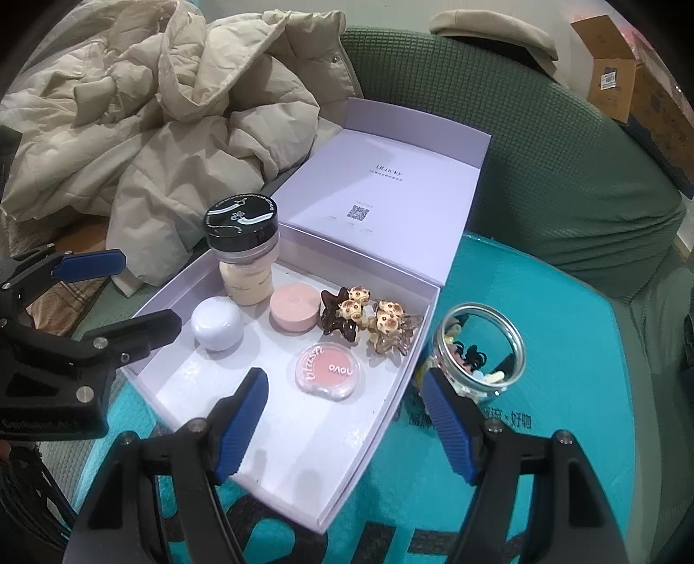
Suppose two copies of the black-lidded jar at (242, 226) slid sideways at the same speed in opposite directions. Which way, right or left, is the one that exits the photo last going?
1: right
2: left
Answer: 1
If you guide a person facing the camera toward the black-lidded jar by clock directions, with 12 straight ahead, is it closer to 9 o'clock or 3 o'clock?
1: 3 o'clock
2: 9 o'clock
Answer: 1
